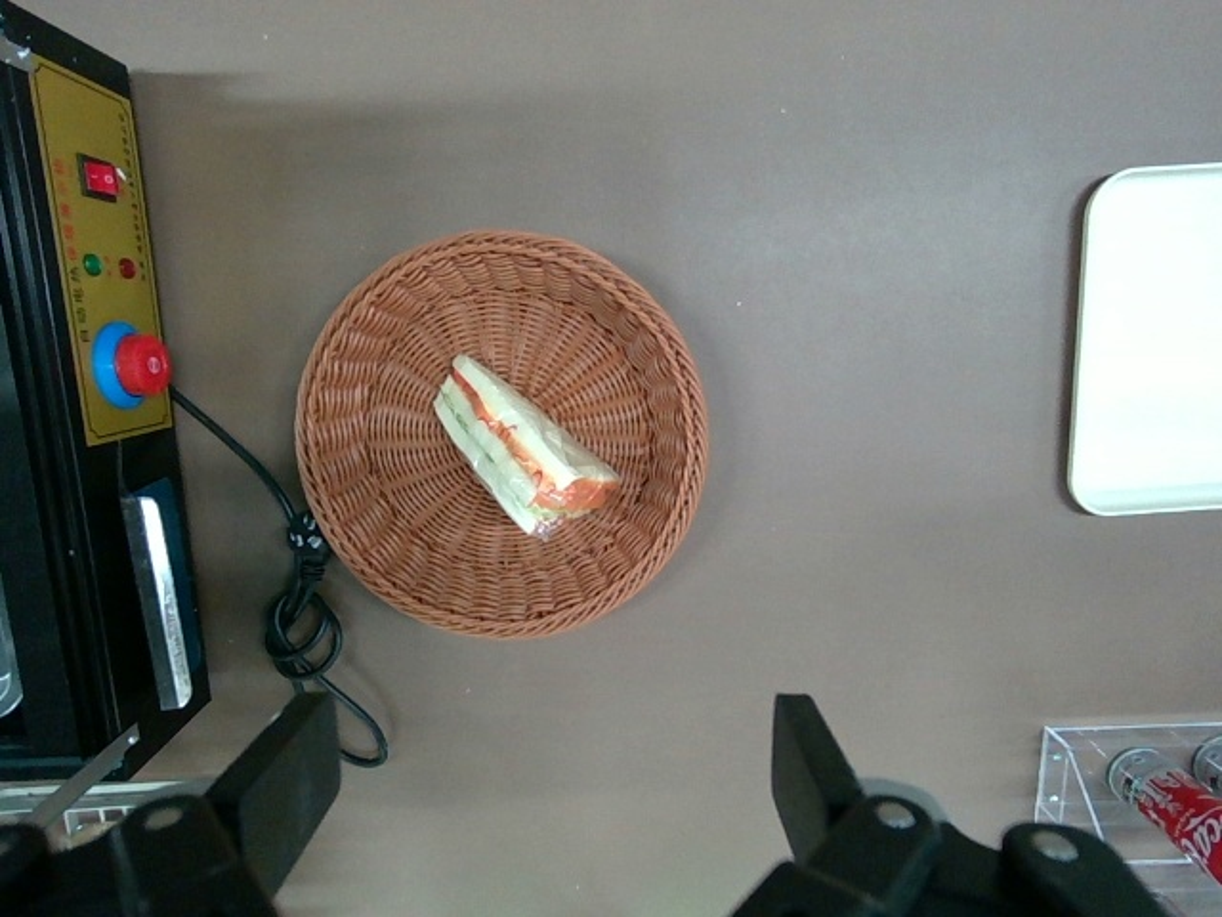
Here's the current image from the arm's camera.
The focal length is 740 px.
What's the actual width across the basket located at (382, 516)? 291 mm
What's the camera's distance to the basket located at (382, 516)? 568 mm
